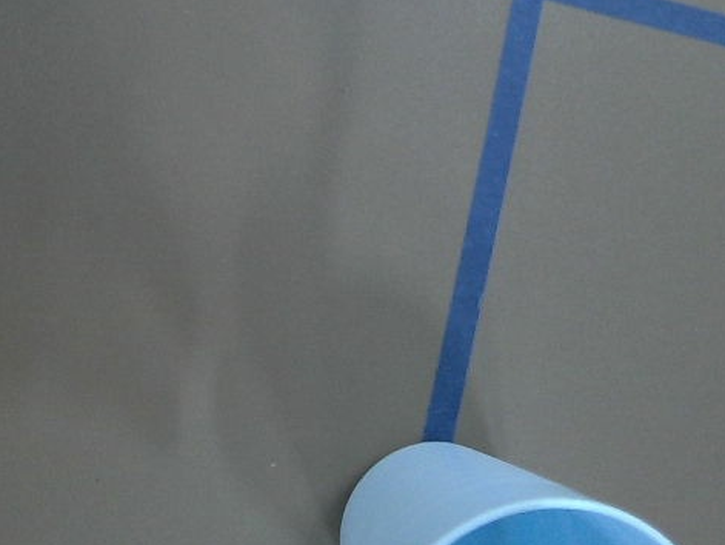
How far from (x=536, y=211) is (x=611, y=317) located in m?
0.043

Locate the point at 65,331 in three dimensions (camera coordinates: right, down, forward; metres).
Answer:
(-0.087, 0.017, 0.205)

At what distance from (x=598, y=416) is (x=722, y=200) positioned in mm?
82

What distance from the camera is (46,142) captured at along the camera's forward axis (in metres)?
0.202

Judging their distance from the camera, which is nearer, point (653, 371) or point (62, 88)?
point (62, 88)

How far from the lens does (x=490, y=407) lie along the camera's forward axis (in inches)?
9.08

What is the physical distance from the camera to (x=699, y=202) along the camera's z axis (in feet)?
0.790

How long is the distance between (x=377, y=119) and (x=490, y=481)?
0.359ft

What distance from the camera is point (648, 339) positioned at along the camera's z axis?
0.786 ft

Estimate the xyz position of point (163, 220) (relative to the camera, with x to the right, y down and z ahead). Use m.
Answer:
(-0.059, -0.015, 0.209)

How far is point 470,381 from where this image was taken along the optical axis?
229 millimetres

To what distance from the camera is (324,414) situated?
22.1 centimetres

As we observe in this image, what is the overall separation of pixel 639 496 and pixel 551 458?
0.110 feet

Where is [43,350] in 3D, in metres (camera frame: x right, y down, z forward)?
(-0.093, 0.023, 0.204)

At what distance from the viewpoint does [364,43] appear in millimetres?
218

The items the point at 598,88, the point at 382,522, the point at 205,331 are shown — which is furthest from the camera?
the point at 598,88

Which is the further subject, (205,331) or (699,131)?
(699,131)

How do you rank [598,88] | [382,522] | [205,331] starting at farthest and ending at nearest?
[598,88] → [205,331] → [382,522]

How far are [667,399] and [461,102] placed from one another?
4.66 inches

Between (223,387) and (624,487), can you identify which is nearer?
(223,387)

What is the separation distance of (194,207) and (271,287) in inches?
1.31

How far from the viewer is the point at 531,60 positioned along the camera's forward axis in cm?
22.8

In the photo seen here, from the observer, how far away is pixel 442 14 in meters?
0.222
